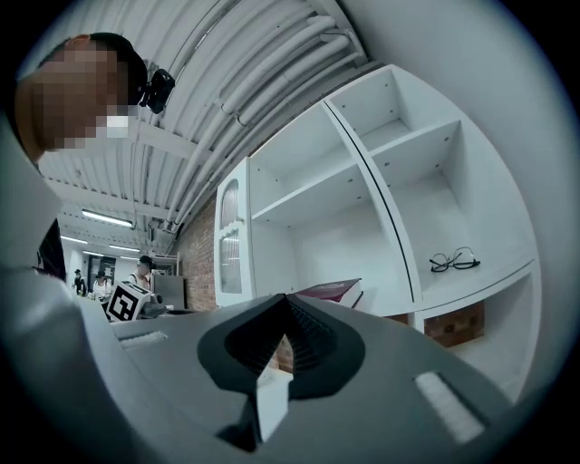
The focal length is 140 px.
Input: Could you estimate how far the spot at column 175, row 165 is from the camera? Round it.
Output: The camera is 1.49m from the spot at column 175, row 165.
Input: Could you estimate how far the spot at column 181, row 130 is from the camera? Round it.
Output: The camera is 1.10m from the spot at column 181, row 130.
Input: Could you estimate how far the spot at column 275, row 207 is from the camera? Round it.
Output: The camera is 0.43m from the spot at column 275, row 207.
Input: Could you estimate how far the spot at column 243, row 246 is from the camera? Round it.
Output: The camera is 0.46m from the spot at column 243, row 246.
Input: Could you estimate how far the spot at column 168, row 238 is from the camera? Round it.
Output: The camera is 3.04m from the spot at column 168, row 238.
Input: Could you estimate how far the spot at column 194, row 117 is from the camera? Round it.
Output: The camera is 1.01m from the spot at column 194, row 117.
